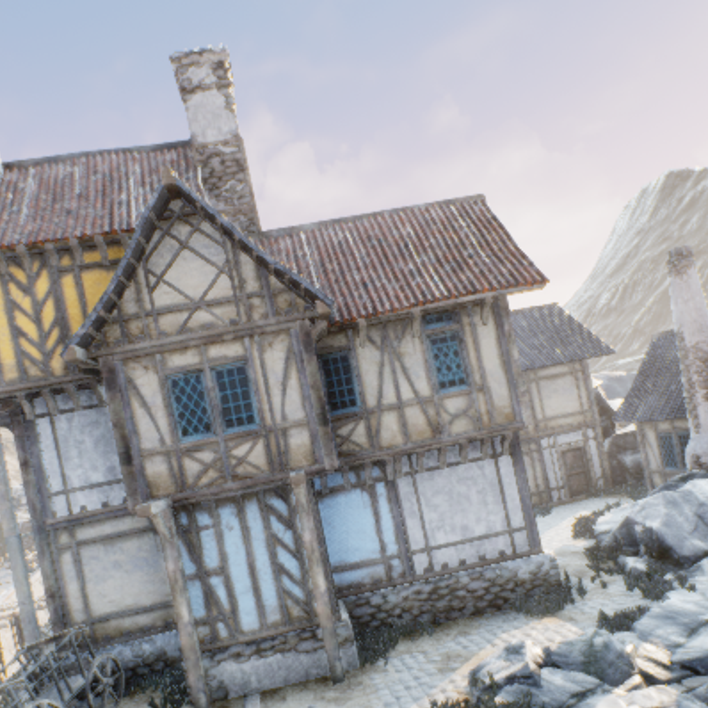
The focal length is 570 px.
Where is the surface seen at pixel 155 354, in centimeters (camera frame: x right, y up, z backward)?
(-384, -6, -1098)

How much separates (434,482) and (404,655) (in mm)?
3849

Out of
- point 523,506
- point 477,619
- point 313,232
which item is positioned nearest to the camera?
point 477,619

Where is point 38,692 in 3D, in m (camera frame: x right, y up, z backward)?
(-6.44, -6.88, -10.51)

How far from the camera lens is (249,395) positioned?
11.1 m

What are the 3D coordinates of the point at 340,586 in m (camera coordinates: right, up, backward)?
(-0.31, -5.29, -12.30)

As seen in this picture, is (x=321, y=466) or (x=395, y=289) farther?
(x=395, y=289)

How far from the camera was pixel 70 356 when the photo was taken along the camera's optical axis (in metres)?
10.2

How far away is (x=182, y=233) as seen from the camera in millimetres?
11495

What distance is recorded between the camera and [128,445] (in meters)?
10.7

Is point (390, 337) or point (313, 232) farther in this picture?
point (313, 232)

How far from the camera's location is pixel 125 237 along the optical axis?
12.7 m

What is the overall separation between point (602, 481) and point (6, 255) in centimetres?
2296

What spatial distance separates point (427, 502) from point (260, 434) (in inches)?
173

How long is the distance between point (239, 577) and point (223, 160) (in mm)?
10259

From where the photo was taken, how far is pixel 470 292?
41.7ft

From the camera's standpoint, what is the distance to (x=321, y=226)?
15074 mm

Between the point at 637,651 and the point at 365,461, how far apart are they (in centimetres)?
616

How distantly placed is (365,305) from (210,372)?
3.66 metres

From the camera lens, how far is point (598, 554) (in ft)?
48.3

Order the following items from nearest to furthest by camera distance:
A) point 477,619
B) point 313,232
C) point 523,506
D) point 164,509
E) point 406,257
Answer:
1. point 164,509
2. point 477,619
3. point 523,506
4. point 406,257
5. point 313,232

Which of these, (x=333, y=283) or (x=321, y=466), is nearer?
(x=321, y=466)

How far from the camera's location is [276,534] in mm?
10869
